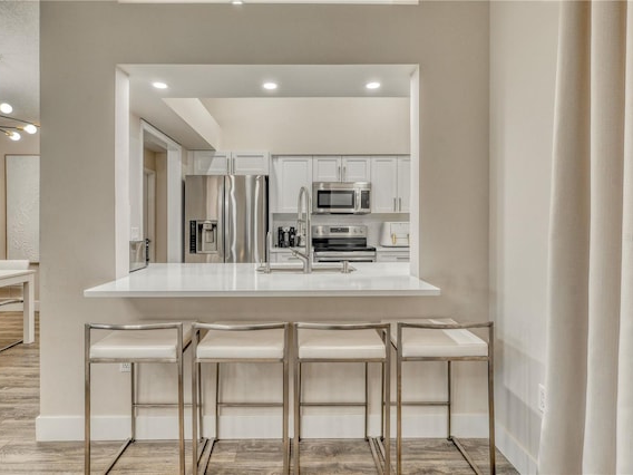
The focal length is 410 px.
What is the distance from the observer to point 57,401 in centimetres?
224

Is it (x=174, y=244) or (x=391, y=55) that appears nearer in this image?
(x=391, y=55)

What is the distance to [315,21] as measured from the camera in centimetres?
227

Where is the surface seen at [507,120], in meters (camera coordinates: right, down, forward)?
(0.99, -0.61, 2.13)

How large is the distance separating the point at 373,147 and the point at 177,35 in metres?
3.75

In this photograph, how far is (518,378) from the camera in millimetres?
2071

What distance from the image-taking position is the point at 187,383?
2273 mm

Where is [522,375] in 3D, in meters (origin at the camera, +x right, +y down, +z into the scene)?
(1.02, 0.69, 2.04)

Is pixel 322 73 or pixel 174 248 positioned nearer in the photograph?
pixel 322 73

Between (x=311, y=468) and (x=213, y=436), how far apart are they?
0.61 metres

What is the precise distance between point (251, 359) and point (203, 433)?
2.70 feet

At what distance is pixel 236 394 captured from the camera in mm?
2316

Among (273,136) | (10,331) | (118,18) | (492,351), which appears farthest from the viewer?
(273,136)

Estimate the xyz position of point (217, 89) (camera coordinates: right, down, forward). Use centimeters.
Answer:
(-65, -97, 266)

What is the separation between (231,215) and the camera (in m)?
5.02

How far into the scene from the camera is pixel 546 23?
1.81 metres

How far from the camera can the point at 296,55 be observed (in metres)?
2.28

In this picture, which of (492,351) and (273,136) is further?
(273,136)

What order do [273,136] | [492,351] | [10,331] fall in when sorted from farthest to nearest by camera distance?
[273,136] > [10,331] > [492,351]

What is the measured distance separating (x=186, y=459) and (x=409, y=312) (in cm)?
144

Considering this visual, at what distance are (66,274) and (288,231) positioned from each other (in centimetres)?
356

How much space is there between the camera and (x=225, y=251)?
497cm

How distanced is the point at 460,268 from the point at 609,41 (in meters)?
1.57
